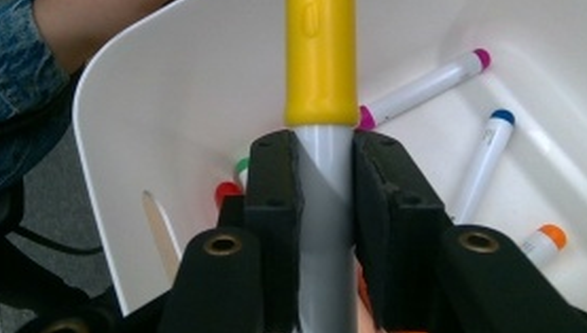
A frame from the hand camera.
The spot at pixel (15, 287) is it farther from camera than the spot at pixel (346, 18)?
Yes.
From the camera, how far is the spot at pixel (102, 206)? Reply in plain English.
16 centimetres.
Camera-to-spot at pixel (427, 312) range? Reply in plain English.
Roughly 8 centimetres from the viewpoint.
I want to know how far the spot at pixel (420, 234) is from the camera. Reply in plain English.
The depth is 8 centimetres.
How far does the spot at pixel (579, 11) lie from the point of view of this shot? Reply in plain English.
That's 25 centimetres.
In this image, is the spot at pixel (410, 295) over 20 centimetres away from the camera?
No.
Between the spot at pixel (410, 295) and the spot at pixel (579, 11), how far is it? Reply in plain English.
Close to 24 centimetres.
